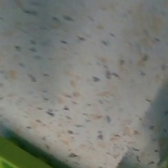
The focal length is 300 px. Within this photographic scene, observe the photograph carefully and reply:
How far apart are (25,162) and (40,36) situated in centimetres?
5.9

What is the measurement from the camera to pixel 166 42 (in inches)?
3.72

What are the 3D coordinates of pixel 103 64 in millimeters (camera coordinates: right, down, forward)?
(7, -7, 110)

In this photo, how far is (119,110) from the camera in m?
0.116

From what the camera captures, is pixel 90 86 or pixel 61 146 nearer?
pixel 90 86

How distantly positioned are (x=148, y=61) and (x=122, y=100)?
0.80 inches

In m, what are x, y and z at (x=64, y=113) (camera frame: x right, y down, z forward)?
(-0.008, 0.013, 0.131)

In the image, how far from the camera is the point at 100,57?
0.358 ft

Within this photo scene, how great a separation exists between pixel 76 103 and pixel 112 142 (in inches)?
0.85

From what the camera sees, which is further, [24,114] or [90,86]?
[24,114]

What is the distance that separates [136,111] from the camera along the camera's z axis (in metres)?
0.112

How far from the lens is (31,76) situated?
0.426ft

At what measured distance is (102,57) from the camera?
0.357 ft

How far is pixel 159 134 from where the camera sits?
11.2 centimetres

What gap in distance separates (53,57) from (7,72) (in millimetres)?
26

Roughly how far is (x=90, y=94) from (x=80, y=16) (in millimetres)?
30

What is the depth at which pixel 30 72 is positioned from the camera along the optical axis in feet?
0.423

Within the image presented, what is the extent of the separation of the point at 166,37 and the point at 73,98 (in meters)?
0.048

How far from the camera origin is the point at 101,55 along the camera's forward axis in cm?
10.9

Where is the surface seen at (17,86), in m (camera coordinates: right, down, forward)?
(-0.027, 0.001, 0.136)
